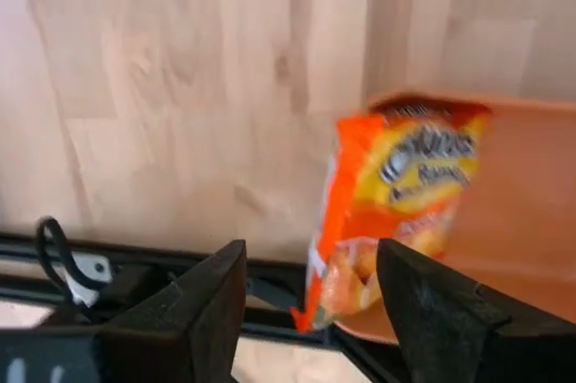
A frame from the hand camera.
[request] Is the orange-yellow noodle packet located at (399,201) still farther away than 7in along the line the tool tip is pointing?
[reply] no
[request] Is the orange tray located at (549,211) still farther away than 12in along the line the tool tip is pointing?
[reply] no
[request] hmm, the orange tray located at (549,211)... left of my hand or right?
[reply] Right, I think.
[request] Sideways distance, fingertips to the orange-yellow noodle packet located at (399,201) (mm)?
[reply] I'd say 49mm right.
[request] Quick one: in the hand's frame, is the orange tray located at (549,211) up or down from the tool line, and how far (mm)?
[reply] Shift 39mm down.
